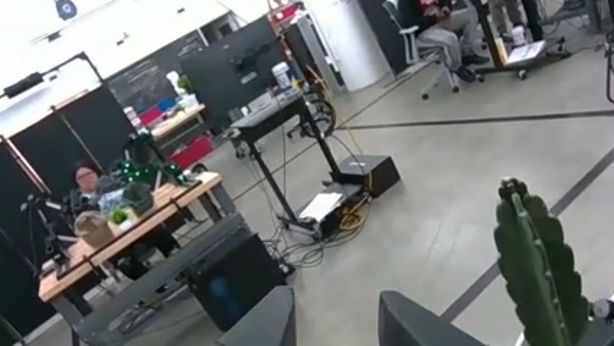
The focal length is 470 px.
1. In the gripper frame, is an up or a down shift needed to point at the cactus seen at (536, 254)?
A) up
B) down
B)
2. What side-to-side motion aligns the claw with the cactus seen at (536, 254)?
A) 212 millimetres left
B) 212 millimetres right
B)
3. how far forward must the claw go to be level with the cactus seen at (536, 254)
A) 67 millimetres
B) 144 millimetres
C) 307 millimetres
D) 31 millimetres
C)
